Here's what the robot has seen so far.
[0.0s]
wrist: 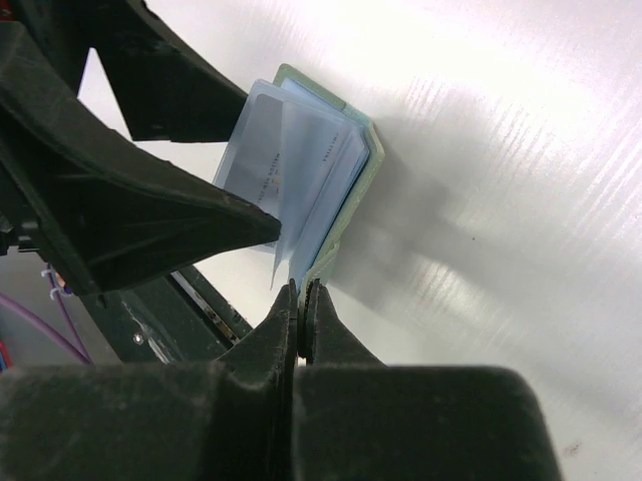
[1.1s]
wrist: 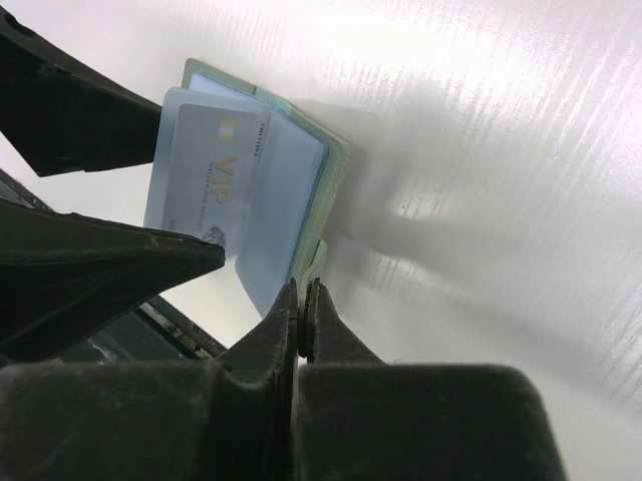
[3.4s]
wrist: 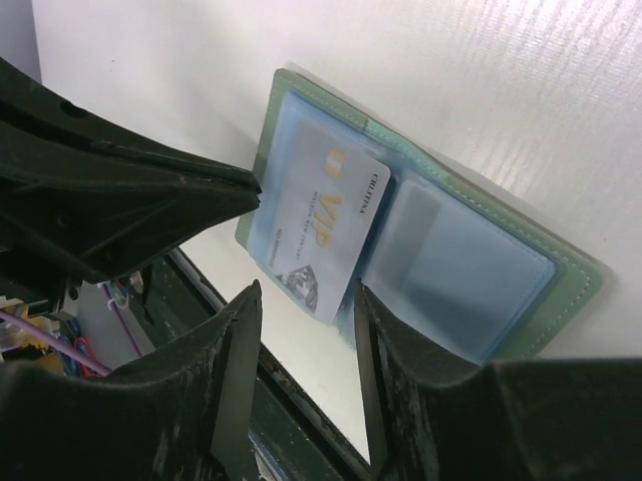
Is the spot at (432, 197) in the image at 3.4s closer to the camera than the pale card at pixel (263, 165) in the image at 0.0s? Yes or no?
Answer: Yes.
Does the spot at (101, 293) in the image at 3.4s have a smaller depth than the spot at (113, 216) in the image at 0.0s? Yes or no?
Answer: No.
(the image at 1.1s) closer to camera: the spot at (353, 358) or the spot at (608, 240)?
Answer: The spot at (353, 358).
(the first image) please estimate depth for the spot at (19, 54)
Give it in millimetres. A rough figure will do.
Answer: Around 89 millimeters.
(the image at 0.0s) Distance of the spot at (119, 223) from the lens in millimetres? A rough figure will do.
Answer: Around 148 millimeters.
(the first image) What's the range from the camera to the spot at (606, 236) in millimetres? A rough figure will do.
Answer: Around 162 millimeters.
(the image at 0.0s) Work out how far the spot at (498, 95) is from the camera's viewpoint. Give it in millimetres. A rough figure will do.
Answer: Around 183 millimeters.
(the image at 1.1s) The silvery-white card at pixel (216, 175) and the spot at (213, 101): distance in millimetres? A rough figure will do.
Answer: Around 33 millimeters.
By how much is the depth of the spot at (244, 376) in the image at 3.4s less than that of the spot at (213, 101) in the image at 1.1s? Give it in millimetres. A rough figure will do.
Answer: 59 millimeters.
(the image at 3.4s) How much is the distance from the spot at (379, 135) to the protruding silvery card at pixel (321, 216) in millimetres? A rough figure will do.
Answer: Around 47 millimeters.
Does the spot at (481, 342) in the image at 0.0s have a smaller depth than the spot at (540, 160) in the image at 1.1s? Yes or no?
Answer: No.
